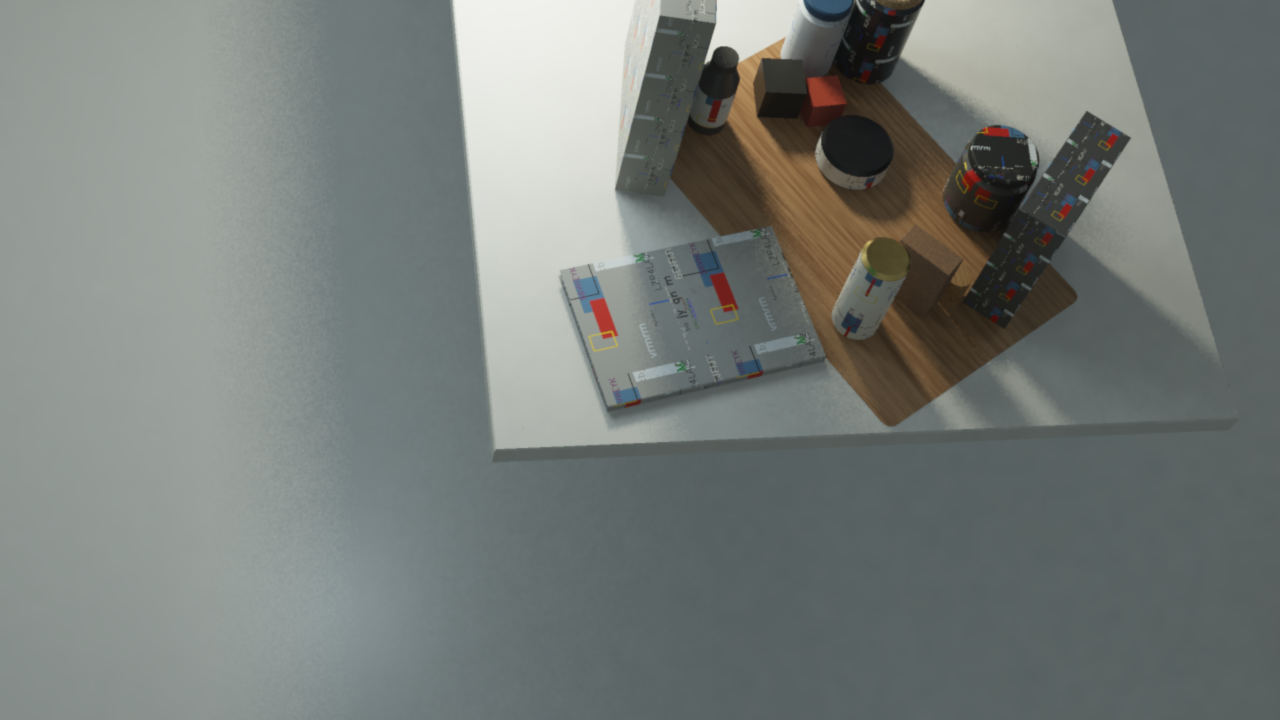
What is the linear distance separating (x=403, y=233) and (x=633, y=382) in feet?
3.396

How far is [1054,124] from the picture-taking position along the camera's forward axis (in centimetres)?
217.3

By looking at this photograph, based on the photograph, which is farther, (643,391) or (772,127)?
(772,127)

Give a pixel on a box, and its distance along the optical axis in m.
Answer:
(1046,218), 1.863 m

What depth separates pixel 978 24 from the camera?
7.314 feet

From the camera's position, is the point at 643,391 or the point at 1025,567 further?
the point at 1025,567

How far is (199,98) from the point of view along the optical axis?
9.551ft

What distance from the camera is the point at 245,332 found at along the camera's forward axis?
8.947ft

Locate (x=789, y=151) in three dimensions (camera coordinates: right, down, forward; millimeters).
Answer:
(171, -239, 2093)

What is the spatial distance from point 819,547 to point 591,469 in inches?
14.02

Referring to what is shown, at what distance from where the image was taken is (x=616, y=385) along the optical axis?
6.239ft

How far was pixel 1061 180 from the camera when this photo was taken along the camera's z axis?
6.200 feet

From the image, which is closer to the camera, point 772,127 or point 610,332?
point 610,332

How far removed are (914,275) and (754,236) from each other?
0.595ft

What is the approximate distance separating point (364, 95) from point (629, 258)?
3.683 feet

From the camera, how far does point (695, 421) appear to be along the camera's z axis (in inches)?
75.15

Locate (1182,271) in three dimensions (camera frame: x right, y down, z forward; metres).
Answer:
(0.622, -0.102, 2.099)

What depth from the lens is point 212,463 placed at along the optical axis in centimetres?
262.0
